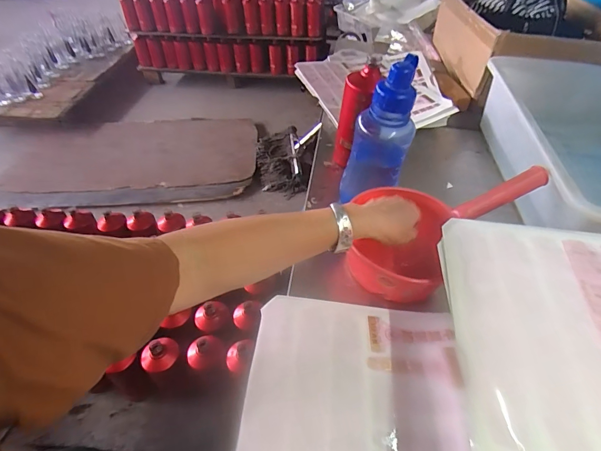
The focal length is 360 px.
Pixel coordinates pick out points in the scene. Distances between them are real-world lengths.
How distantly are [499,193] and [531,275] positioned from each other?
0.536ft

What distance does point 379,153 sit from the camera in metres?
0.56

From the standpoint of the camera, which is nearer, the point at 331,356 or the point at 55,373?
the point at 55,373

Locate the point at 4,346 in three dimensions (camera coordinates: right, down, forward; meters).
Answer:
(-0.156, 0.064, 0.190)

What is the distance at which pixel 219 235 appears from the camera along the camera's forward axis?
362mm

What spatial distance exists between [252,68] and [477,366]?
236.1 centimetres

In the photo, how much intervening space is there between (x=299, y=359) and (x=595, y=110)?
0.89 meters

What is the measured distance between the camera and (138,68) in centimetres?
250.6

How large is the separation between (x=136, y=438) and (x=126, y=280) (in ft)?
2.57

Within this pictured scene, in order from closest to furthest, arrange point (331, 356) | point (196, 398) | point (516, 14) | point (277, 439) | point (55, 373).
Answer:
point (55, 373) → point (277, 439) → point (331, 356) → point (196, 398) → point (516, 14)

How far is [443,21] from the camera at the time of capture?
1.18 meters

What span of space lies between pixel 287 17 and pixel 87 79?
53.50 inches

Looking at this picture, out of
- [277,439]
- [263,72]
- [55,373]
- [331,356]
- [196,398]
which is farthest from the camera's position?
[263,72]

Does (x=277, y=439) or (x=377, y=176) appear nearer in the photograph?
(x=277, y=439)

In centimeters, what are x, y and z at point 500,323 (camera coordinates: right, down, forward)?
(20.0, 9.8, 36.1)

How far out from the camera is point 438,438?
37.4 cm

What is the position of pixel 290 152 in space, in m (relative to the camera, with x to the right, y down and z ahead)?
(-0.052, -0.377, 1.865)

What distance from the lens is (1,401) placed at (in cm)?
20.0

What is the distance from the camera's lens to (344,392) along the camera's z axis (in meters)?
0.40

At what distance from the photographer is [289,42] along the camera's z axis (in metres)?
2.28

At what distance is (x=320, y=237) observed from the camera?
0.40 metres

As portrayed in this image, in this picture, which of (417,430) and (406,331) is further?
(406,331)

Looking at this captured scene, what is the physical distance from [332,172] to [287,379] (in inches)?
16.68
